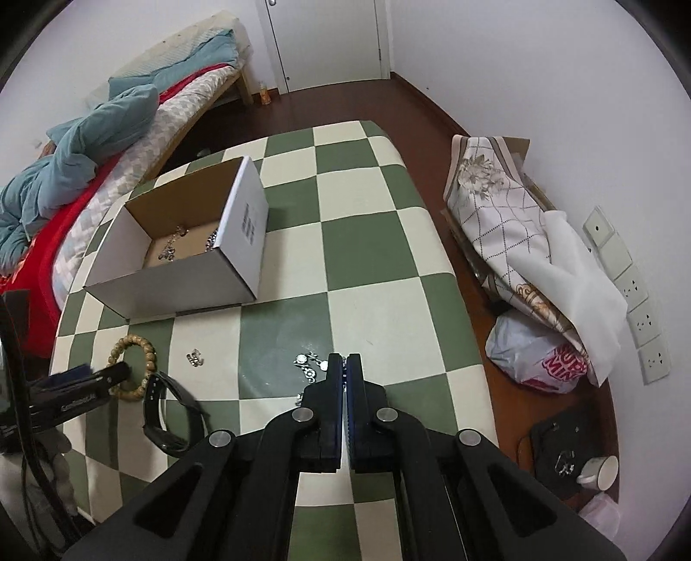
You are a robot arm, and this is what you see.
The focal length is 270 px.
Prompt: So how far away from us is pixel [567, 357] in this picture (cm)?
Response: 38.0 cm.

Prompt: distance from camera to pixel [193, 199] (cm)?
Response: 24.8 cm.

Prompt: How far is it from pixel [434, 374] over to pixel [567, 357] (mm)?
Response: 439 mm.

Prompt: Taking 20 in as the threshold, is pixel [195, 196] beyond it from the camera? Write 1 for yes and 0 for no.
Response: 0

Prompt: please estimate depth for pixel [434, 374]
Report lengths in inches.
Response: 6.8 in.

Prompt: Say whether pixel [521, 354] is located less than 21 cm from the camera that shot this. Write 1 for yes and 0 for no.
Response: 0

